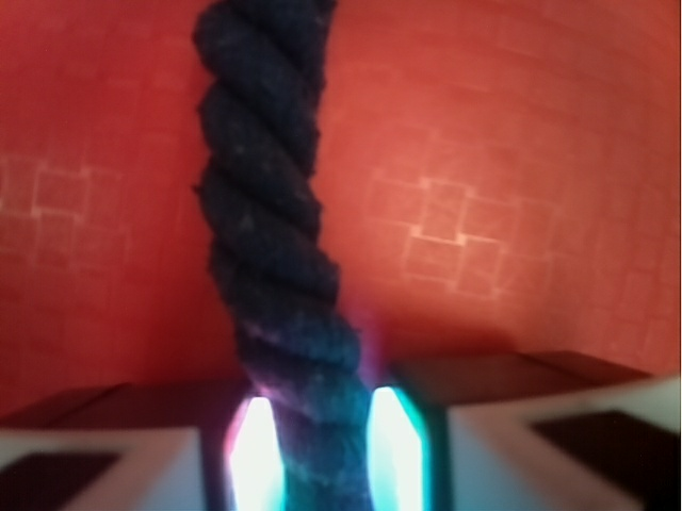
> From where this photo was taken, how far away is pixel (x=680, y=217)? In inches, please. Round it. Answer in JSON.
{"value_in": 3}
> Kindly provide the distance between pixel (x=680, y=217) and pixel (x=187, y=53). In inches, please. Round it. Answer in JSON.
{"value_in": 4}
